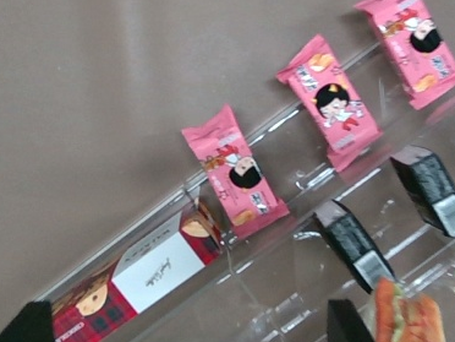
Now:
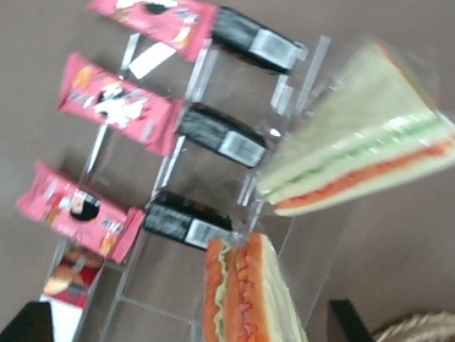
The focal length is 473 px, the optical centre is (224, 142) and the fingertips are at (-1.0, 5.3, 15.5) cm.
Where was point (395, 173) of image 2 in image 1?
out of view
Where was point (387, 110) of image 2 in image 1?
out of view
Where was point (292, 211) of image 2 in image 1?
out of view
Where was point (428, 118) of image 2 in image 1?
out of view
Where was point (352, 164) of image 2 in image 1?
out of view
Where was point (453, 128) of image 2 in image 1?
out of view
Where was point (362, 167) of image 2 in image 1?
out of view
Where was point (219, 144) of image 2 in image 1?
[437, 199]
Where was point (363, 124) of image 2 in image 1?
out of view
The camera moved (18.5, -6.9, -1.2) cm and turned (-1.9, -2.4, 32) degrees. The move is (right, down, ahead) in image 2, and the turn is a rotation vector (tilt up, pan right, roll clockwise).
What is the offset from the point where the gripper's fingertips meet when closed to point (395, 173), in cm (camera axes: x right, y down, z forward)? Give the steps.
In image 1: out of view, so can't triangulate
Depth by eye ≈ 30.5 cm
Right of the camera = (x - centre x) * depth / focal length = (395 - 224) * 30.5 / 473 = 11.0 cm
Down from the camera = (y - centre y) * depth / focal length = (173 - 142) * 30.5 / 473 = 2.0 cm
From the fingertips = (right, down, depth) - fingertips = (11.0, 2.0, 30.5) - (-1.0, 5.3, 15.5) = (12.0, -3.3, 15.0) cm
Would the fingertips close on that exact spot? no
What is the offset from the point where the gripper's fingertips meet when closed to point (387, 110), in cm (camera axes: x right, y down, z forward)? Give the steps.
In image 1: out of view, so can't triangulate
Depth by eye ≈ 29.0 cm
Right of the camera = (x - centre x) * depth / focal length = (387 - 224) * 29.0 / 473 = 10.0 cm
Down from the camera = (y - centre y) * depth / focal length = (110 - 142) * 29.0 / 473 = -2.0 cm
From the fingertips = (right, down, depth) - fingertips = (10.0, -2.0, 29.0) - (-1.0, 5.3, 15.5) = (11.0, -7.3, 13.5) cm
Would the fingertips close on that exact spot? no
